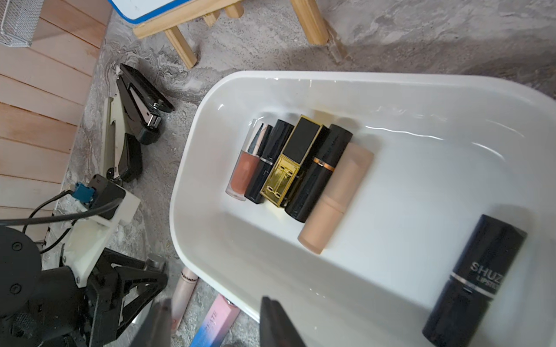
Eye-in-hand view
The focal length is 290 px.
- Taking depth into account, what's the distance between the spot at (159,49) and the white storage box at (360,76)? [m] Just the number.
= 0.362
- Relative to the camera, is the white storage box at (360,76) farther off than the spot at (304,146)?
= Nope.
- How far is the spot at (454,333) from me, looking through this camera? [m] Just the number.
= 0.196
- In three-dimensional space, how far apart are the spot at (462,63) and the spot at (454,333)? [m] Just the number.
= 0.163
